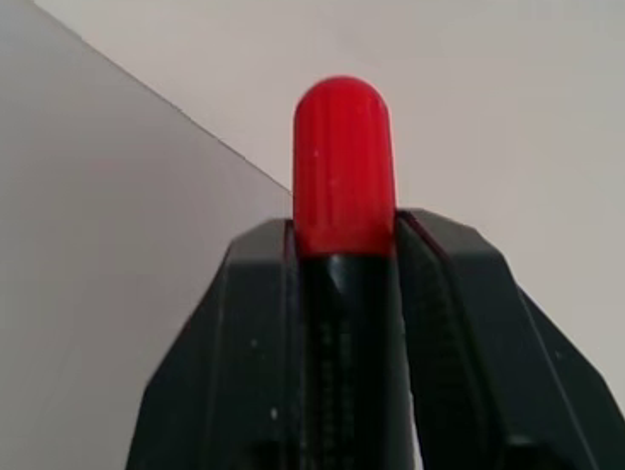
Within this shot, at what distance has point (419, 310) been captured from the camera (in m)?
0.080

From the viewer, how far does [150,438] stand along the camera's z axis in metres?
0.063

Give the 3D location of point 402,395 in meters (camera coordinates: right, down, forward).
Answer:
(0.011, 0.020, 0.087)

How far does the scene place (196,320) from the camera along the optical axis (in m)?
0.070

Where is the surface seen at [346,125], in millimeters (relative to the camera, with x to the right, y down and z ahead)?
(5, -17, 102)

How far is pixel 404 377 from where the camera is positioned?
0.292 feet

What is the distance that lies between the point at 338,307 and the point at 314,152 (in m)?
0.025

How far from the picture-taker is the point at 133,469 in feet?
0.200

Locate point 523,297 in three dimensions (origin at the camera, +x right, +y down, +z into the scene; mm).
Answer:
(22, 6, 72)

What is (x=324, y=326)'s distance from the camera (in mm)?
87

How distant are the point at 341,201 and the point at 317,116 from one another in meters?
0.016

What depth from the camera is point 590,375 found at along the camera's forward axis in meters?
0.065

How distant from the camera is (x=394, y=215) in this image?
0.095m

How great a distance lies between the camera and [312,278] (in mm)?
90
